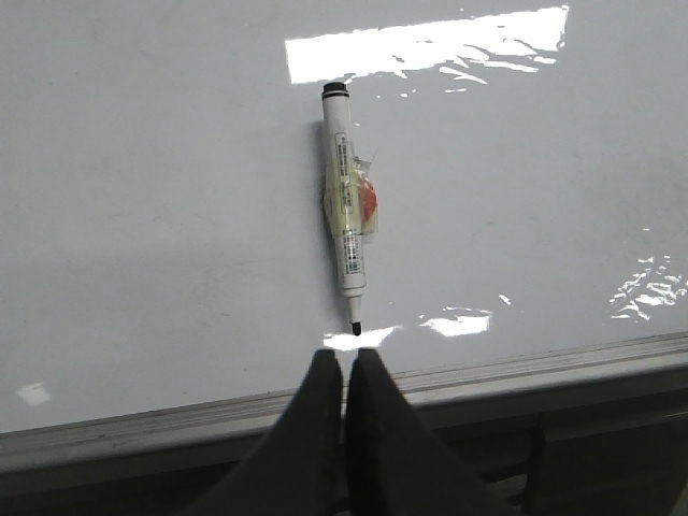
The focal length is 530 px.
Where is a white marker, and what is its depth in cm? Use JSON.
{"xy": [342, 198], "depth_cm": 28.8}
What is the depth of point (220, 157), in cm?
30.6
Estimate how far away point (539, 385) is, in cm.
30.4
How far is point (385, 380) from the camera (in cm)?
9.8
